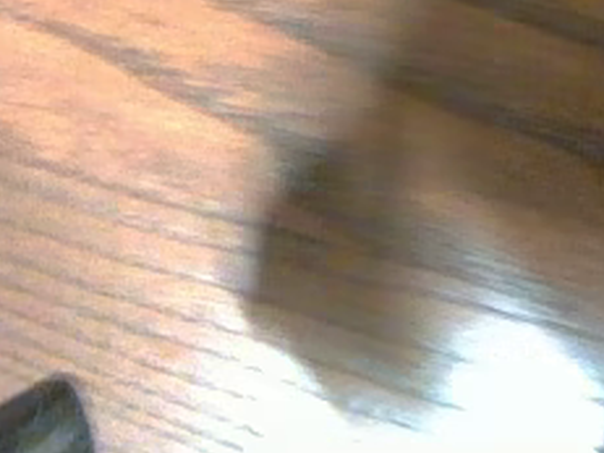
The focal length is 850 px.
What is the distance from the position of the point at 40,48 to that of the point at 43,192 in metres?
0.022

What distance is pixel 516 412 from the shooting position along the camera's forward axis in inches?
4.36

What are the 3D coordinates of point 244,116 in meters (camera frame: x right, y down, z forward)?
(-0.007, -0.015, 0.121)

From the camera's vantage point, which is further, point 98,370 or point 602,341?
point 98,370

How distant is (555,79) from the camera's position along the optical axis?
0.327 ft

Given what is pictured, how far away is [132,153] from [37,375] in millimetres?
41

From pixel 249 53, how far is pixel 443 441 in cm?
5.9

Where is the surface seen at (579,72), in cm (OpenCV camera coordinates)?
(3.4, -1.9, 9.8)

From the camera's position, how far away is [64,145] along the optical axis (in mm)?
137

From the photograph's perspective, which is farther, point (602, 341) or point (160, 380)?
point (160, 380)

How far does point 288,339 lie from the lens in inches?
4.93

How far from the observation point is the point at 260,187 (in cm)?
12.2

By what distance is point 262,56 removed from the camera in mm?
118

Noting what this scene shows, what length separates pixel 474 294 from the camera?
0.110 m

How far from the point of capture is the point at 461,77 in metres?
0.105

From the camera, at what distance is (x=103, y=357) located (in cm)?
14.1

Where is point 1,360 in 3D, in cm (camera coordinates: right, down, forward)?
(-4.6, 2.1, 15.1)

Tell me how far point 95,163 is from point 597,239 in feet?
0.246
